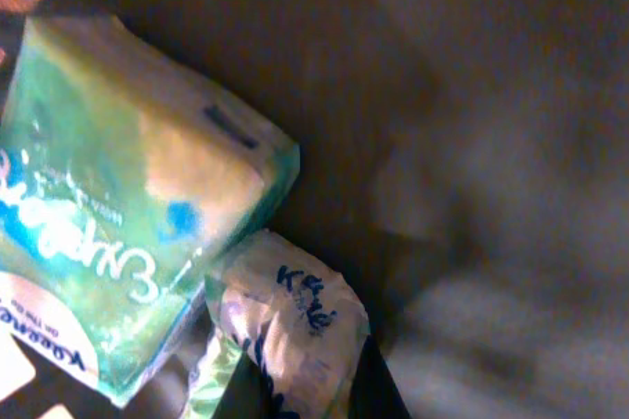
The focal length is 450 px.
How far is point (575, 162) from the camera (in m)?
0.079
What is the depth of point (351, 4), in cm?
8.4
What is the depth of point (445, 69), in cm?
8.2
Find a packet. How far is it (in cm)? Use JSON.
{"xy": [144, 169], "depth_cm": 7.9}
